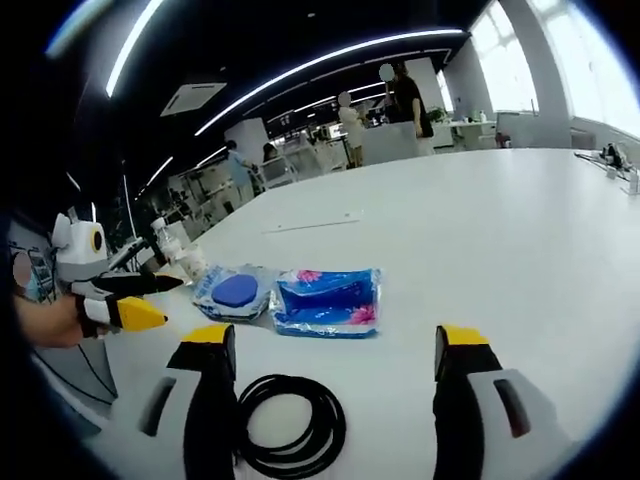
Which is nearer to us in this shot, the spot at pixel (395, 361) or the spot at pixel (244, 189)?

The spot at pixel (395, 361), by the look of it.

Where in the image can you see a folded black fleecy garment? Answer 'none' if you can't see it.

none

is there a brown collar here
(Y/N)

N

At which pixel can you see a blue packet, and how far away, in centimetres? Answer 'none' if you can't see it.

(328, 300), 24 cm

